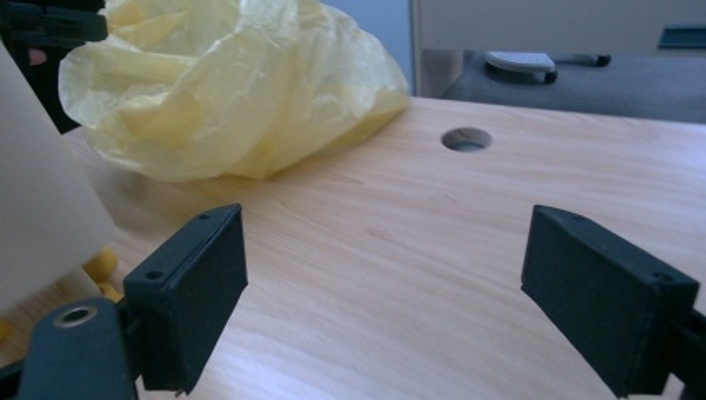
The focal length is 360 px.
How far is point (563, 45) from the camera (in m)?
1.213
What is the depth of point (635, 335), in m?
0.066
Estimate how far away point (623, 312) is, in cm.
6.8
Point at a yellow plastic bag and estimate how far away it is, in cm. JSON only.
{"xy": [223, 87], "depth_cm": 30.4}
